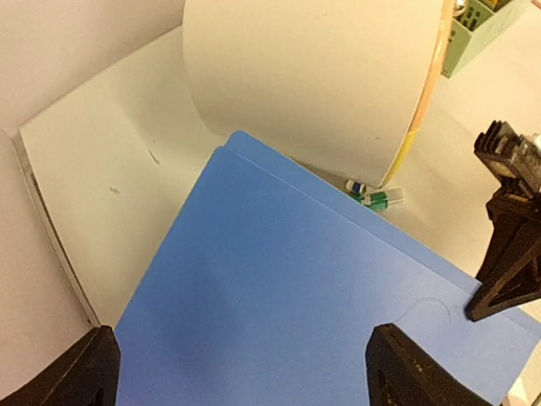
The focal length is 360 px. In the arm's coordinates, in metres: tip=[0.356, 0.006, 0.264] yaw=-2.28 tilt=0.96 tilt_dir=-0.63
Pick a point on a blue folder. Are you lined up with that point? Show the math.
Blue folder: at (274, 276)
Going straight down, the gripper lands at: (262, 350)
Error right in the picture ≈ 0.008 m
Error up in the picture ≈ 0.040 m
Picture right, in the arm's axes = (cos(yaw), sin(yaw)) = (cos(-2.28), sin(-2.28)) = (-0.651, -0.759)
Picture up, in the arm's axes = (-sin(yaw), cos(yaw)) = (0.759, -0.651)
Move = error right × picture right + error up × picture up = 0.008 × (-0.651, -0.759) + 0.040 × (0.759, -0.651) = (0.025, -0.032) m
New position = tip + move = (0.356, 0.006) + (0.025, -0.032) = (0.381, -0.026) m
Length of the move = √(0.025² + (-0.032)²) = 0.041 m
Lined up (within 0.02 m)? 0.041 ≥ 0.02, so no
